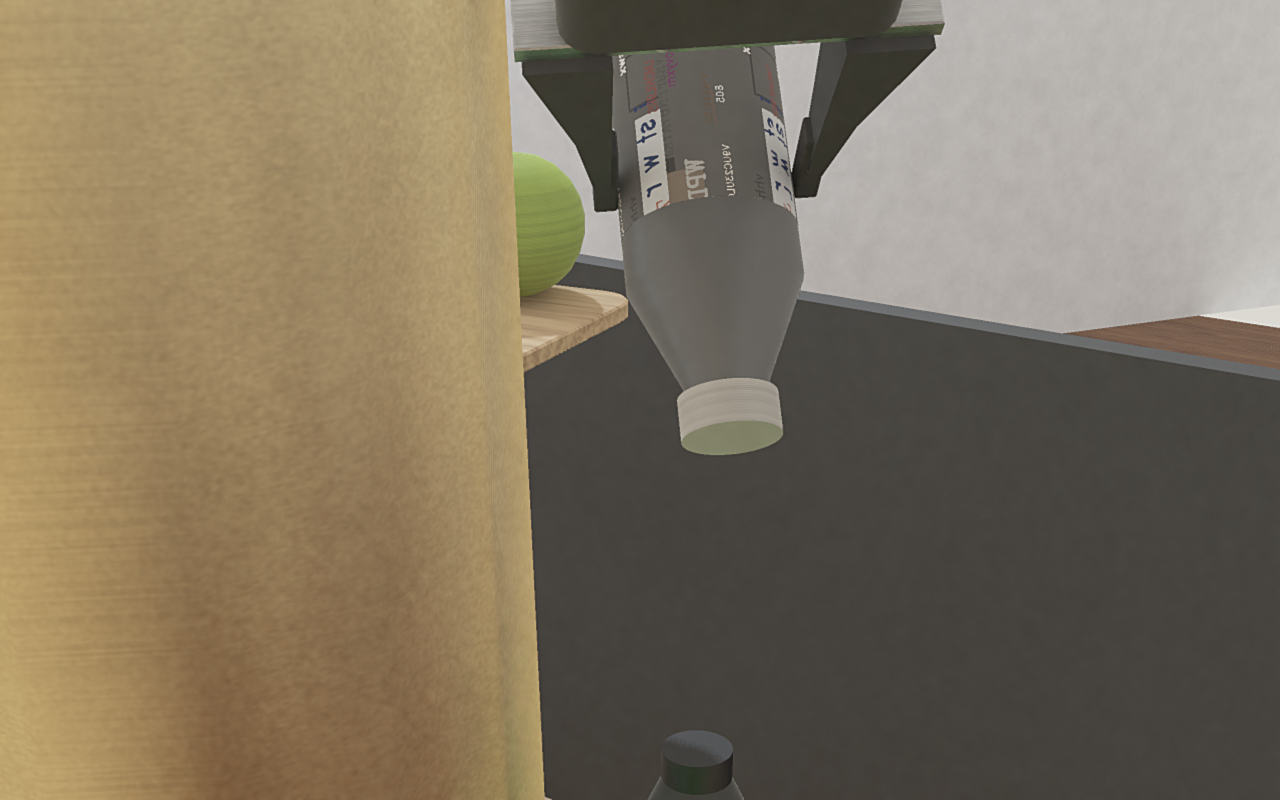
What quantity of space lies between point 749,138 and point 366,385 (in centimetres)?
33.4

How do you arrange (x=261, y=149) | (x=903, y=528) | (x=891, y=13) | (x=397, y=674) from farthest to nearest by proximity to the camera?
1. (x=903, y=528)
2. (x=891, y=13)
3. (x=397, y=674)
4. (x=261, y=149)

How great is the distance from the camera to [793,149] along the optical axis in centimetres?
415.8

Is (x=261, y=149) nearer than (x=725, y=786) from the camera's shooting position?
Yes

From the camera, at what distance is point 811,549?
3.247 feet

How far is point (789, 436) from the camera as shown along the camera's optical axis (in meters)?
0.98

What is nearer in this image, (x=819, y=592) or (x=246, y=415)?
(x=246, y=415)

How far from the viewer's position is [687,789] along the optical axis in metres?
0.67

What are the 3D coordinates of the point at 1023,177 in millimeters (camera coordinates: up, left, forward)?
(614, -1058, 4470)

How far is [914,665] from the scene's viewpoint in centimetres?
96.6

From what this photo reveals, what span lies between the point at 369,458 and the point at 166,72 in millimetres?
44

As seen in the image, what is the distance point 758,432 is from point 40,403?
332 mm

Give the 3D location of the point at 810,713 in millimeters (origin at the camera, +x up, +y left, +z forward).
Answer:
(-198, -108, 1022)

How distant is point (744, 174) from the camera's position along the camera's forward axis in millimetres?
476

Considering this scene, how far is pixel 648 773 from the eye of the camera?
1.12m

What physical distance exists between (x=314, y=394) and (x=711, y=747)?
54.0cm

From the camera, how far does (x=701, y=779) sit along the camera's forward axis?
663 mm
